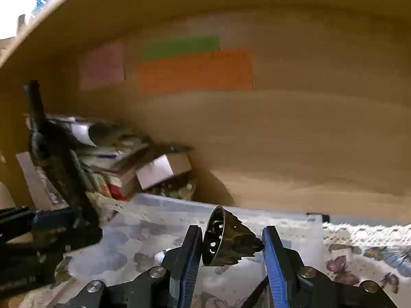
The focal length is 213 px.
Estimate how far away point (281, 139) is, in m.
0.33
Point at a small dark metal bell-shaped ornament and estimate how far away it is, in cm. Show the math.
Location: (227, 242)
Opposite edges: (204, 265), (243, 224)
Apparent size = √((243 - 204)² + (265 - 224)²) = 57 px
True size ≈ 3.1 cm
Distance from the camera = focal length · true size / apparent size = 213 · 3.1 / 57 = 11.6 cm
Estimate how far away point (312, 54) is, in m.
0.24
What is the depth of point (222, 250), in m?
0.11
